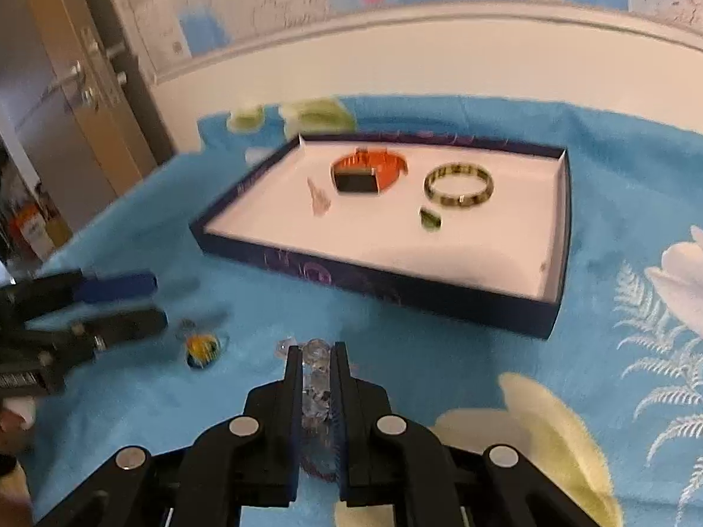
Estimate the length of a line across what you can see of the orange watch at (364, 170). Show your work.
True size ≈ 7.2 cm
Edges: (331, 170), (407, 170)
Apparent size = 407 - 331 = 76 px
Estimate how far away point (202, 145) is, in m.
0.635
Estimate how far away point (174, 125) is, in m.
0.693
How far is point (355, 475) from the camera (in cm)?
6.6
